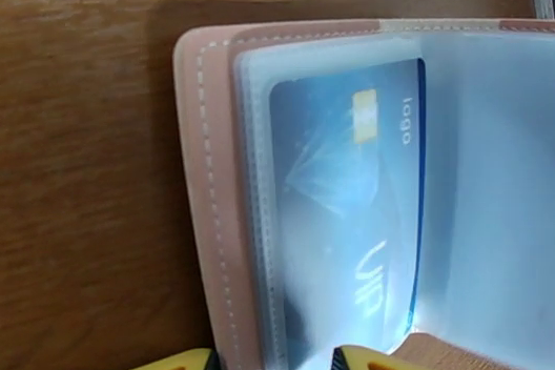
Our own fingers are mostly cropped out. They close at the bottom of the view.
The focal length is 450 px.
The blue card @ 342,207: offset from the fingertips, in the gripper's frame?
1.0 cm right, then 2.9 cm up, then 1.7 cm forward
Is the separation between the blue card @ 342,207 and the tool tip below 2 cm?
No
